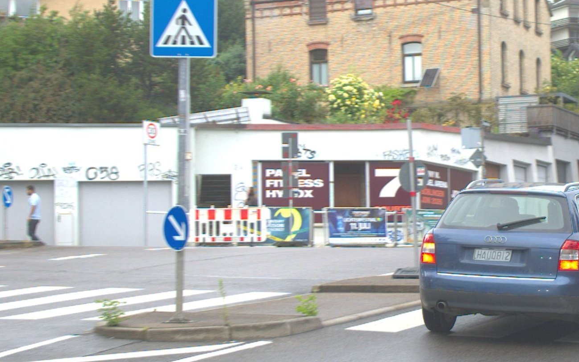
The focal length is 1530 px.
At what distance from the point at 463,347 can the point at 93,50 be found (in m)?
35.2

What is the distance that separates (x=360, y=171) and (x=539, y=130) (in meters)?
16.3

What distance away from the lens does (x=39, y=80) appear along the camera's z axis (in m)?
47.6

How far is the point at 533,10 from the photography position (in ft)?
239

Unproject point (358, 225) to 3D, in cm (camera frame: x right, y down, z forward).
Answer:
(174, 112, 3839)

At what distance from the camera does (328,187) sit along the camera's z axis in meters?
43.9

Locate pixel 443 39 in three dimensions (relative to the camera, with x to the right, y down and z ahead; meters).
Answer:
(7.01, -6.37, 69.42)

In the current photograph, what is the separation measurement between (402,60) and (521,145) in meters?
18.0

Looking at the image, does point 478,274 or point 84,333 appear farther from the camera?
point 84,333

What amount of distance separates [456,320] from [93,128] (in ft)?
97.6

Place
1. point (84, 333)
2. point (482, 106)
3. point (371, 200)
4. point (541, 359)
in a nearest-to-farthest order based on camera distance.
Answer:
point (541, 359) < point (84, 333) < point (371, 200) < point (482, 106)

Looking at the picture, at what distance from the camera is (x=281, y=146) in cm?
4367

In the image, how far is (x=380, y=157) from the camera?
4394 centimetres

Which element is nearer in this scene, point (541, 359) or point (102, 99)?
point (541, 359)

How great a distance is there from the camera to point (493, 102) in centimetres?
6821

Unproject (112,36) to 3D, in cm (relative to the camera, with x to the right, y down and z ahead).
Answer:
(-549, -445, 4764)

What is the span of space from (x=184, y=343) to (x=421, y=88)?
56.5 metres

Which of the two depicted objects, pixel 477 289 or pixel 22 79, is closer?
pixel 477 289

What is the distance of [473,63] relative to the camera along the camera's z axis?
68.7m

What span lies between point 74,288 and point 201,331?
6661 mm

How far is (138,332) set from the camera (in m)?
13.7

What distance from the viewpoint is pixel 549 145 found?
185 ft

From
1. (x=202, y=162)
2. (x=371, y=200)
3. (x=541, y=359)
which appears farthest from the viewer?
(x=371, y=200)
